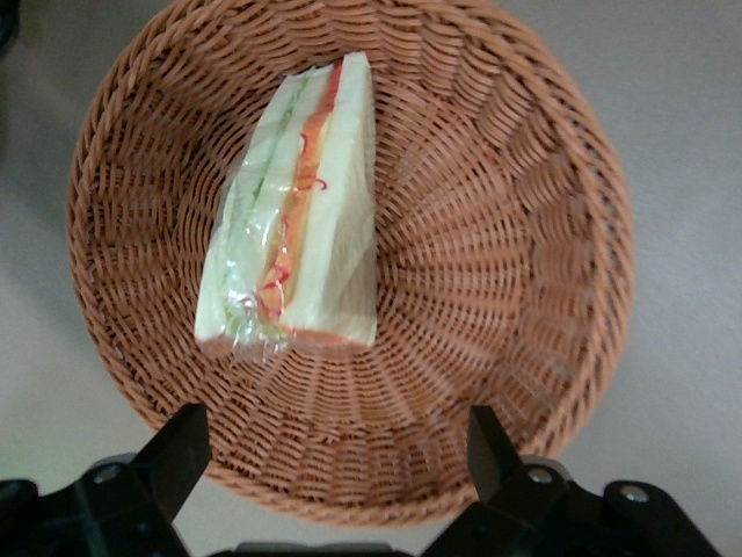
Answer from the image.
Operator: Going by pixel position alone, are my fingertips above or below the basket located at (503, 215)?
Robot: below
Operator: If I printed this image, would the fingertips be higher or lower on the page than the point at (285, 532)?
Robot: higher
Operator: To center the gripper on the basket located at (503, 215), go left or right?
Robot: right
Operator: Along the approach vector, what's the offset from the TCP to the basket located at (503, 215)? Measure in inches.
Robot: approximately 3.3 in
